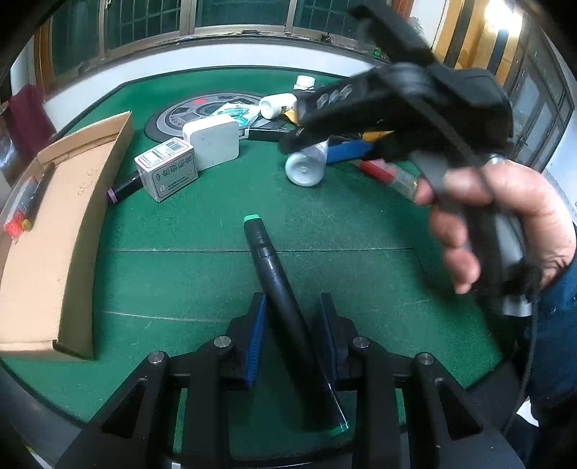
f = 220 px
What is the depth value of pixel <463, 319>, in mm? The depth is 141 millimetres.
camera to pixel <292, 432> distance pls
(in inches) I'd estimate 3.5 inches.
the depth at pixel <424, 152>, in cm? Roughly 10.3 centimetres.
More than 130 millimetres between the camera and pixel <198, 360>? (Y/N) N
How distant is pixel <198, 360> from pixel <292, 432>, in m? The distance is about 0.074 metres.
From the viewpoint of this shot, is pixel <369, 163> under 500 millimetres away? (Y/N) Y
